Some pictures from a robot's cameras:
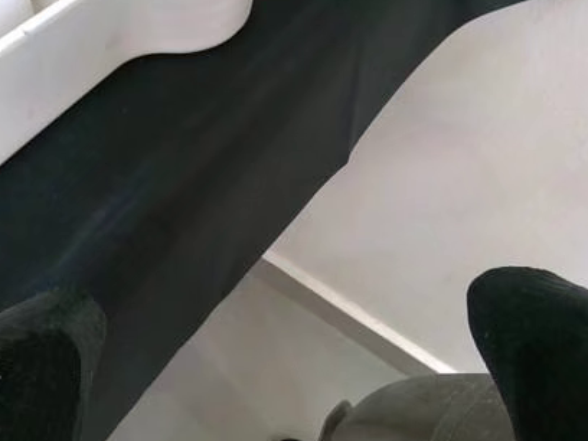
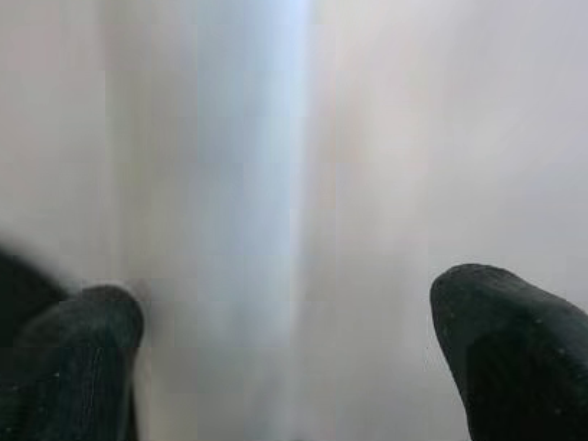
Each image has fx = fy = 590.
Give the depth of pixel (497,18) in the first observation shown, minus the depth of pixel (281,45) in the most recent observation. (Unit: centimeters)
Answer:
41.0 cm
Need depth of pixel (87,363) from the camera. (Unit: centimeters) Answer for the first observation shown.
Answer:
8.8 cm
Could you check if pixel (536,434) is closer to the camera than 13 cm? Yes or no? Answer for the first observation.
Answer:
yes
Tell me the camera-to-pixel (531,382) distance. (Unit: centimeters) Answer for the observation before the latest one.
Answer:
8.4 cm
